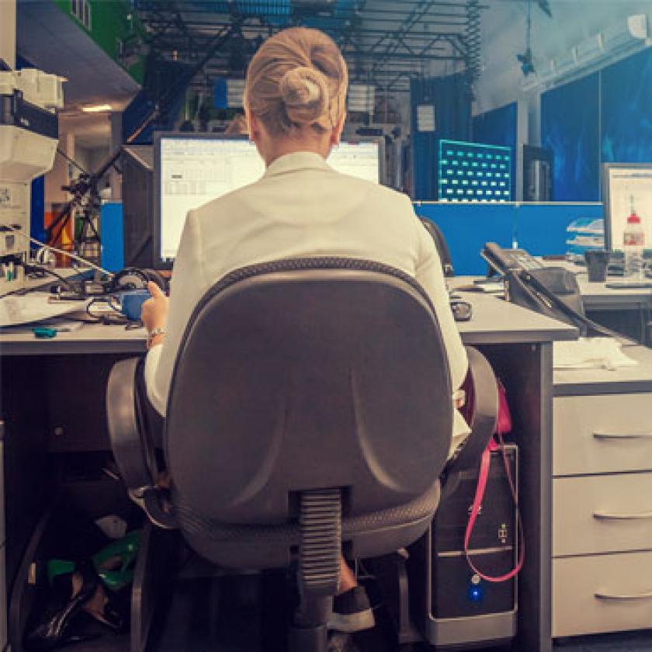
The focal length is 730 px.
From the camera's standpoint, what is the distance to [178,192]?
1882 millimetres

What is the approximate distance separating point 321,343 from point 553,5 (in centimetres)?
778

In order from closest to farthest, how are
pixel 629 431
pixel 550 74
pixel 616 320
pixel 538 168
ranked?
1. pixel 629 431
2. pixel 616 320
3. pixel 538 168
4. pixel 550 74

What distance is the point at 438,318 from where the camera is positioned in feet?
3.25

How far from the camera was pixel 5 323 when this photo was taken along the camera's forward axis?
1397mm

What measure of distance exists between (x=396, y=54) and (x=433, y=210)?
5.82 m

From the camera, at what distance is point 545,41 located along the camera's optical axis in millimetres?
7828

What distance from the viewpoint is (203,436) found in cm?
94

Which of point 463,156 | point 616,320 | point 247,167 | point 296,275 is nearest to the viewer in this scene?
point 296,275

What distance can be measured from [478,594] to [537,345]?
0.58 m

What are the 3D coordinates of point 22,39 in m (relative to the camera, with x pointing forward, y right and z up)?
(5.83, -2.43, 2.29)

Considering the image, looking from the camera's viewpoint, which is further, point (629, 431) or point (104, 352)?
point (629, 431)

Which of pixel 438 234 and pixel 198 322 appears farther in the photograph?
pixel 438 234

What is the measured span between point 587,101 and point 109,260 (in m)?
5.61

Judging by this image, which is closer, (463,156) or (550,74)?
(463,156)

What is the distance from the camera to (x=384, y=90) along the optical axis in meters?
10.1

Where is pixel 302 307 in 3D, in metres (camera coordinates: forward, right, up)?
(0.85, -0.03, 0.02)

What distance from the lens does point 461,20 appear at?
8.62 metres

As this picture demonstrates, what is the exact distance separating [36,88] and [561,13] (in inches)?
267

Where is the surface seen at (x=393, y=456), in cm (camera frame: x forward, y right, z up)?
(99, 9, -18)

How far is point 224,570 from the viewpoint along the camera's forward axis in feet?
6.94

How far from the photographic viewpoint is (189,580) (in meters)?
2.07

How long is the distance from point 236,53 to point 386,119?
2.32m
